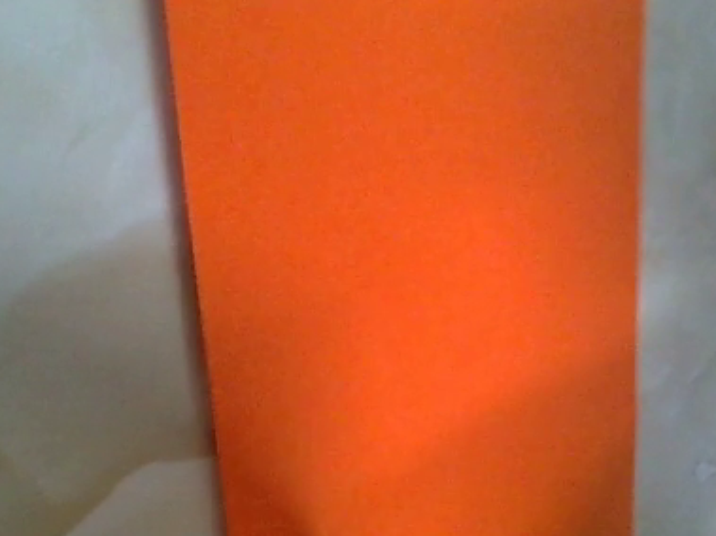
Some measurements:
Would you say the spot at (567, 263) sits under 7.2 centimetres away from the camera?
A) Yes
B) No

B

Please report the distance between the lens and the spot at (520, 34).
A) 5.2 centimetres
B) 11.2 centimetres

B

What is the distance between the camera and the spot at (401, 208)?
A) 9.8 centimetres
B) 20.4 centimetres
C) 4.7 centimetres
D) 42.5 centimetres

A

